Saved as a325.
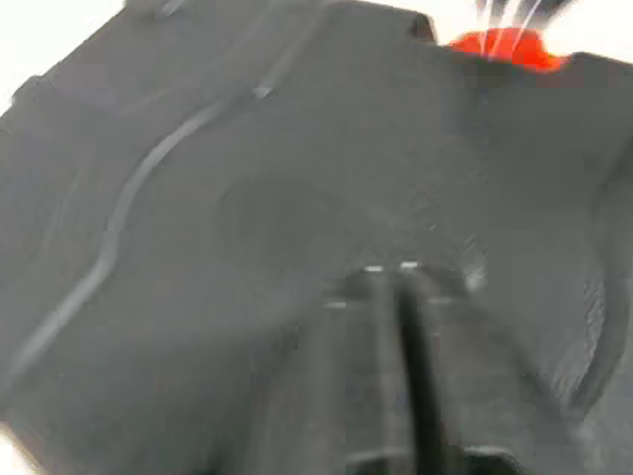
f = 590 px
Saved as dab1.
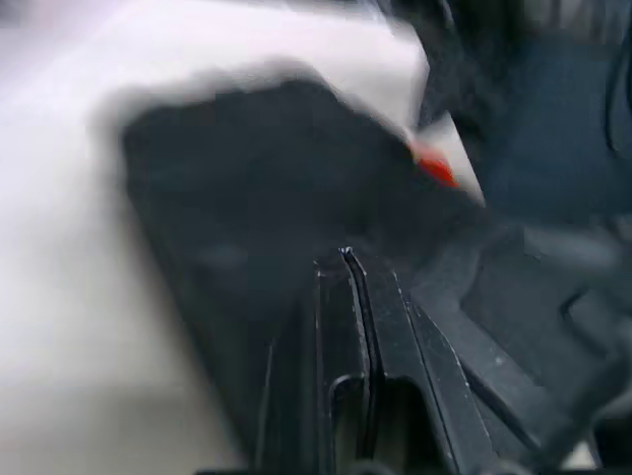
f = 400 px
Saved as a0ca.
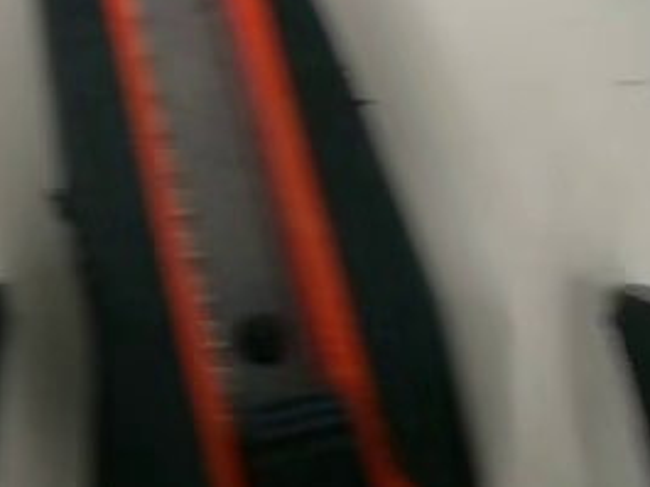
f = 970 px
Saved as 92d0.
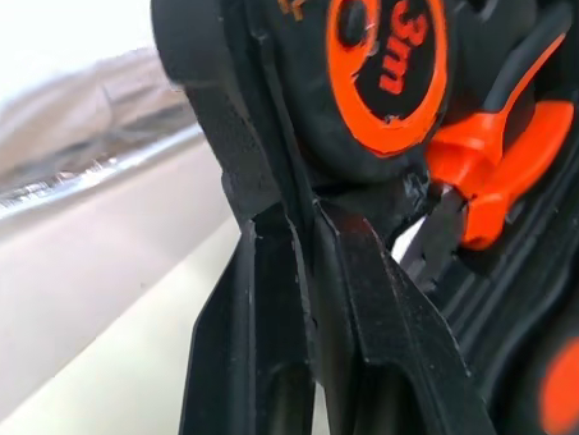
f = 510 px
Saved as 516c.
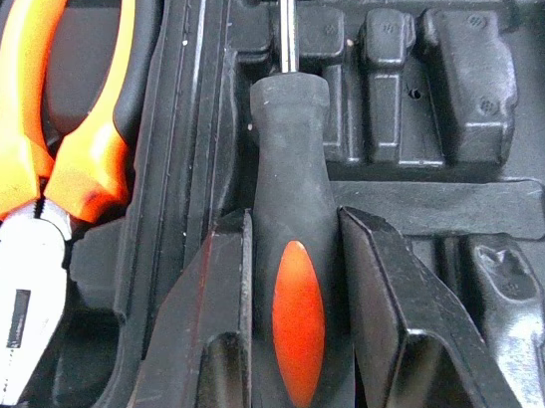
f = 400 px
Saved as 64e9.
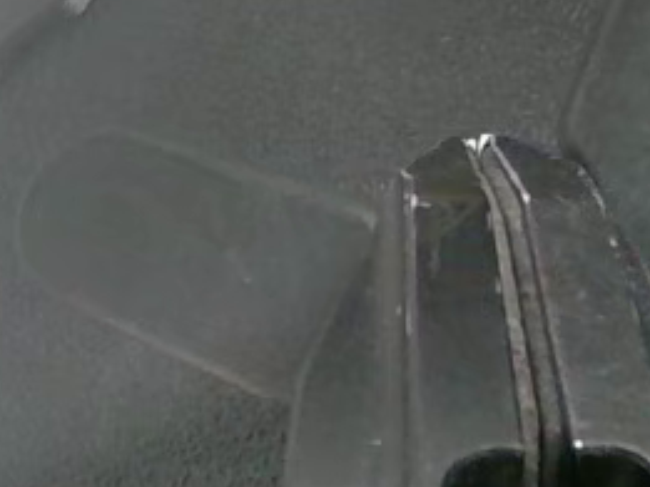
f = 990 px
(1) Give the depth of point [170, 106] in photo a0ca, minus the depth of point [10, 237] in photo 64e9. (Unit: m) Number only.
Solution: -0.038
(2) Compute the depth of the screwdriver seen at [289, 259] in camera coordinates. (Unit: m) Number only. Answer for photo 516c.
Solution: 0.080
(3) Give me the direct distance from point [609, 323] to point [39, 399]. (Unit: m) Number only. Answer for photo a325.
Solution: 0.106
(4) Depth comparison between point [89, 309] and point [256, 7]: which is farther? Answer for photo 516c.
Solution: point [256, 7]
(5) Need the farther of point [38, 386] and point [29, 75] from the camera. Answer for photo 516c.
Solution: point [29, 75]
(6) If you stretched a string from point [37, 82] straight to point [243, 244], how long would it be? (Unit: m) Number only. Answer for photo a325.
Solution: 0.112
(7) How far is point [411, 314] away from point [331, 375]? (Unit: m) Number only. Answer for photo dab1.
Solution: 0.019
